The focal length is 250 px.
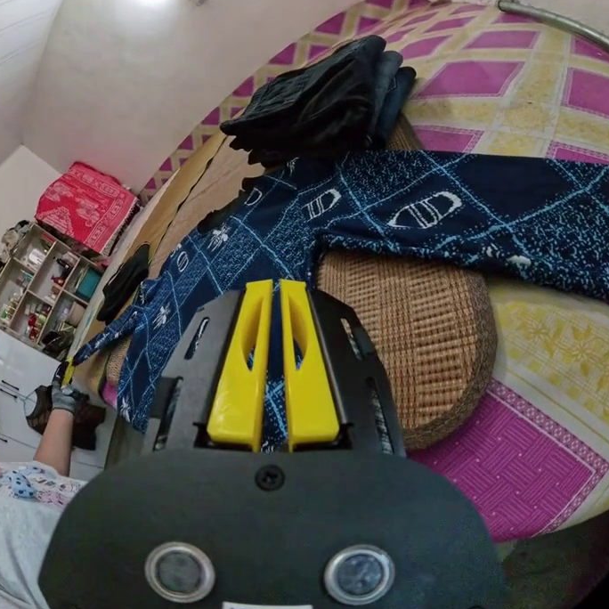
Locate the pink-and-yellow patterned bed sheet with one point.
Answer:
[578, 385]

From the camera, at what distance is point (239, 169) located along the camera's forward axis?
71.8 cm

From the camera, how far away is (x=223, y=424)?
6.2 centimetres

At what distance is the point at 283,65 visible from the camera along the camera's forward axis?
131.1 centimetres

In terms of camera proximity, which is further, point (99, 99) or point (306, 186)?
point (99, 99)

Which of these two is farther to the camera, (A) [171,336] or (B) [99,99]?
(B) [99,99]

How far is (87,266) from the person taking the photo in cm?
231.2

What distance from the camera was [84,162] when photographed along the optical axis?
206.3 cm

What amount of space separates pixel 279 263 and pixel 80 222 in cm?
312.0

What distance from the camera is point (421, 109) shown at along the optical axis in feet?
1.25

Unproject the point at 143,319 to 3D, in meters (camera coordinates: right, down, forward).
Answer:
(-0.461, 0.049, 0.631)

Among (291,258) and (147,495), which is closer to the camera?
(147,495)

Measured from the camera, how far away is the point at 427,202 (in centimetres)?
27.4

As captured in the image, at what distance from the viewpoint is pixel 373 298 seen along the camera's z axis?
0.892 feet

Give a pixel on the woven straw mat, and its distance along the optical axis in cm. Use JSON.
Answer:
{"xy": [417, 334], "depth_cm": 22.4}

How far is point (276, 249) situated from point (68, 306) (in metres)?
3.15

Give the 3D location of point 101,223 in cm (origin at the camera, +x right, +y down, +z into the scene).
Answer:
(-236.7, -93.0, 223.6)

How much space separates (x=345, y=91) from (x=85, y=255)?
3.31 meters

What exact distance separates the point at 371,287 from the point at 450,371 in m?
0.13
